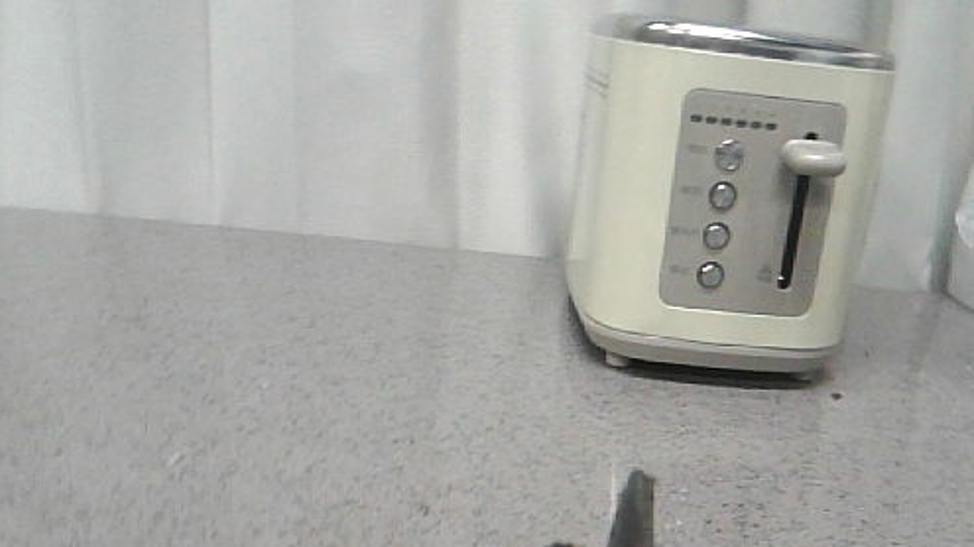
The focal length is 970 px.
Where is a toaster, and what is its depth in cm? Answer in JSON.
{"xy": [727, 170], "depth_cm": 48.1}
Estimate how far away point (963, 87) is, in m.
0.730
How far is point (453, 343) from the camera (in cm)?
54.5
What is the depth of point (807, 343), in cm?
51.9
